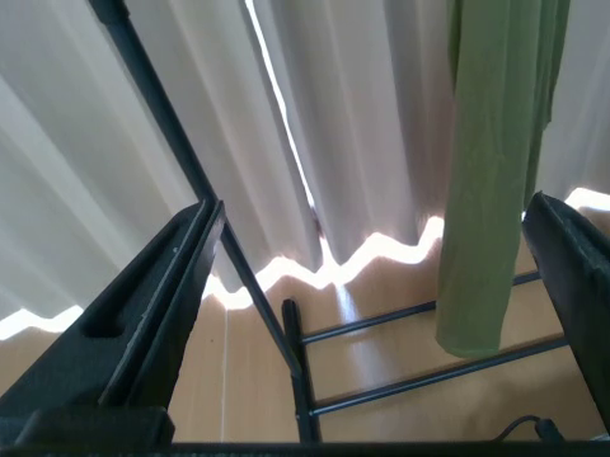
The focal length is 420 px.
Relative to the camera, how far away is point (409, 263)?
992 millimetres

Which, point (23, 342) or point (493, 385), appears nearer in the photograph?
point (493, 385)

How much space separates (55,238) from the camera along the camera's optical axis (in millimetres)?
853

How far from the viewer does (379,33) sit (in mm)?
611

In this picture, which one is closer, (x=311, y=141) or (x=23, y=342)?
(x=311, y=141)

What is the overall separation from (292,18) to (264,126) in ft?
0.586

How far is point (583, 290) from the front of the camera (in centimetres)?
9.7

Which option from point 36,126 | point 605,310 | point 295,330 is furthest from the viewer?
point 295,330

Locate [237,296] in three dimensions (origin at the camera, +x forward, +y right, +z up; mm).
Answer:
(1018, -161, -163)

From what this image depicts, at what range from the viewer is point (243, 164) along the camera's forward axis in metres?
0.770

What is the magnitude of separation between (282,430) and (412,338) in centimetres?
32.2

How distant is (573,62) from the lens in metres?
0.668

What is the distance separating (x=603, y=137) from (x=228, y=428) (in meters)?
0.965

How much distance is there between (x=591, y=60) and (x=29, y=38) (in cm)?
86.3

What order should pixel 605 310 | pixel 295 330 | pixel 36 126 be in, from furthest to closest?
pixel 295 330 > pixel 36 126 > pixel 605 310

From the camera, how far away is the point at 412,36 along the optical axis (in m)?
0.622

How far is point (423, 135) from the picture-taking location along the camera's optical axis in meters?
0.760

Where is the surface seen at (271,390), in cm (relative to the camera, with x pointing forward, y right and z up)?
(86.5, -6.8, -33.6)

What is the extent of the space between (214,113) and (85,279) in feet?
1.690

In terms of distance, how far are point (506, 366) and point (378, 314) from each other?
28.4cm

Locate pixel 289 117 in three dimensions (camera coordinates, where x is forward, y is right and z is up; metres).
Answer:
(0.705, -0.025, 0.189)

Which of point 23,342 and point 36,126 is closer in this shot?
point 36,126

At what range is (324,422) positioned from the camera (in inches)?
31.66
